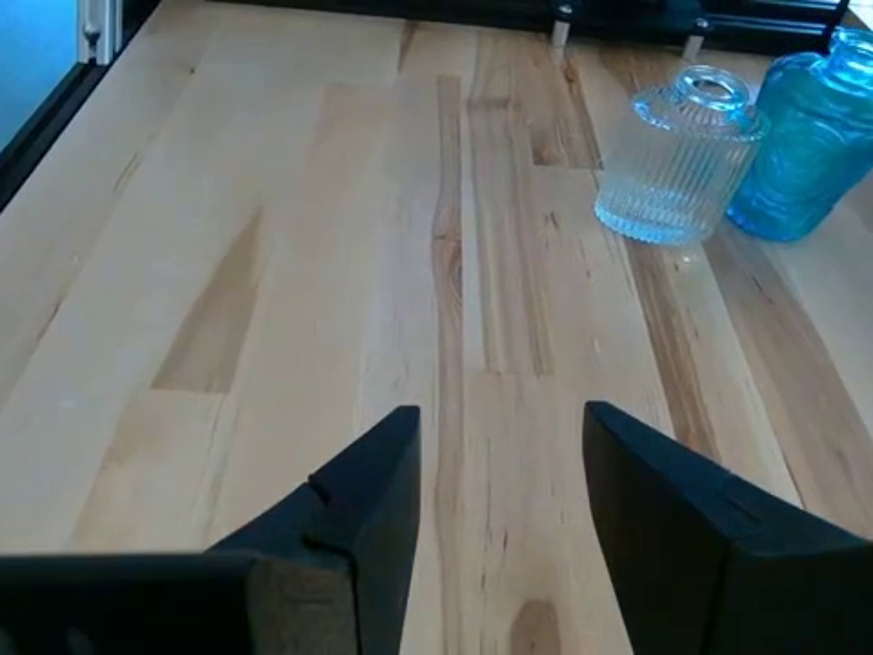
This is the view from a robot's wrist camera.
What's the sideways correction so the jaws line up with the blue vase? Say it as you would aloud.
right by seventeen centimetres
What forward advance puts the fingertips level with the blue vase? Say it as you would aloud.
twenty centimetres
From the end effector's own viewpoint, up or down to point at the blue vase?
up
